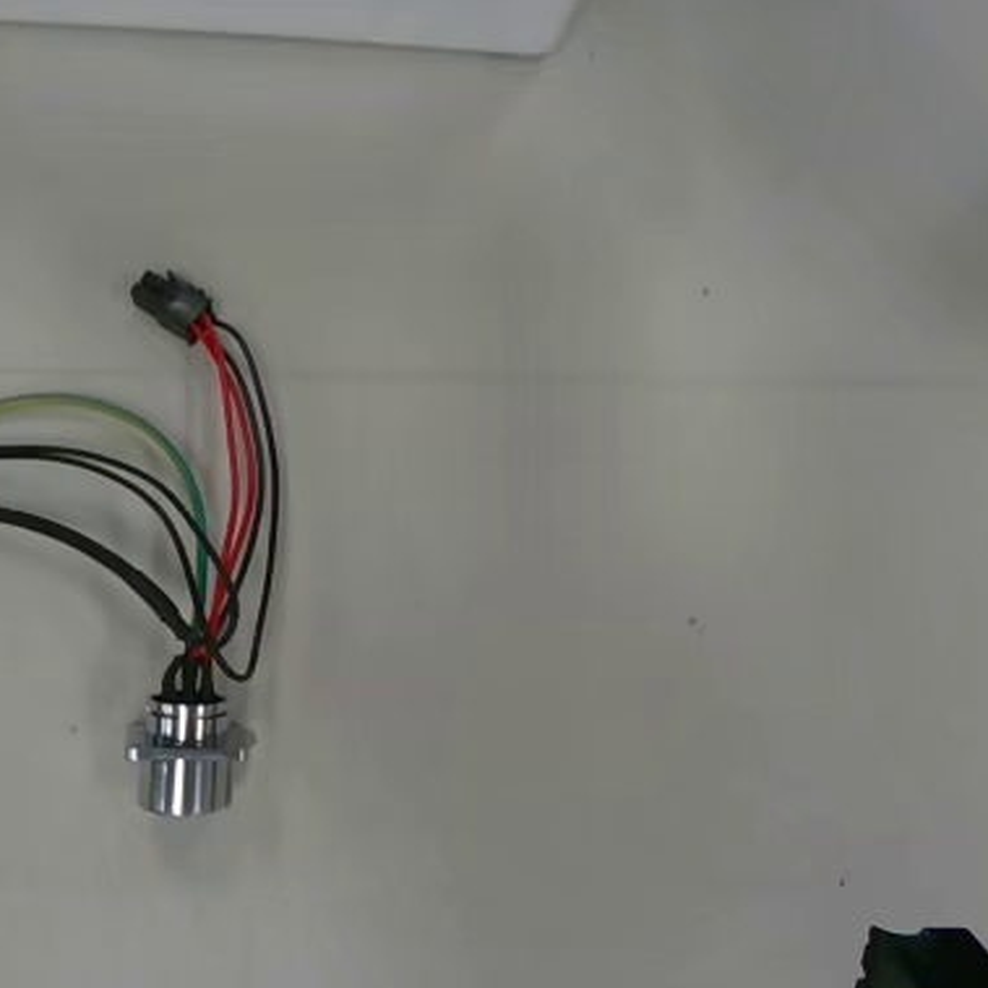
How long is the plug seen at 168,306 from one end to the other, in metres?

0.024 m

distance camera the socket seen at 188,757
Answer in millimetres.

279 mm

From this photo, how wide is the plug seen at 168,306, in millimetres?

17 mm

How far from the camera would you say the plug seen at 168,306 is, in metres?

0.331 m

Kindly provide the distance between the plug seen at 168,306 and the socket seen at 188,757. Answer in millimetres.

144 mm

